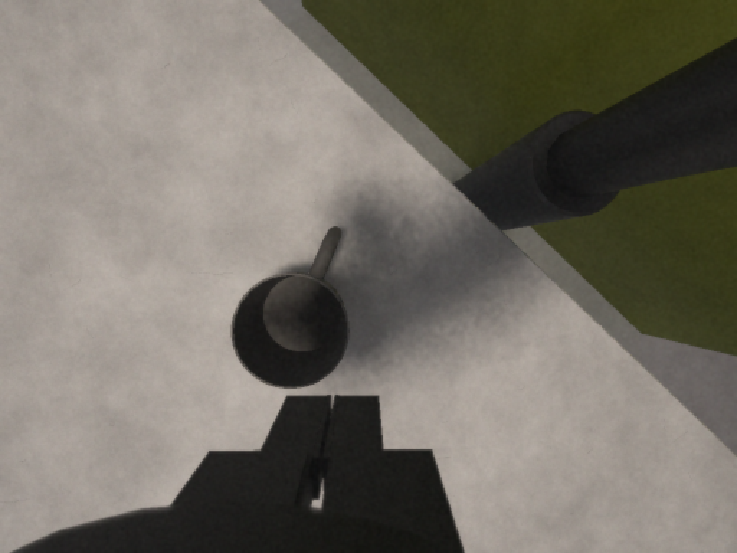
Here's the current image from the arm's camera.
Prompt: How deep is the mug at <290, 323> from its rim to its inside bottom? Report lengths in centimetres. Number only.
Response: 7.9

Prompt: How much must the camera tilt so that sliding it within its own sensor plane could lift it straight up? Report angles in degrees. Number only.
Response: 84

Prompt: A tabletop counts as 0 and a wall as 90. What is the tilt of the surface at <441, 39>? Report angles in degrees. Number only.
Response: 90

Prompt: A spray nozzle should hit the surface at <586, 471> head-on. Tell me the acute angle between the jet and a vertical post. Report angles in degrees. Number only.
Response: 0

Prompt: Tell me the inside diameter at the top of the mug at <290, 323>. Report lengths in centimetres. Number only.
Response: 7.1

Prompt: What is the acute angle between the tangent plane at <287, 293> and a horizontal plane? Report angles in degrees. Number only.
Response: 0

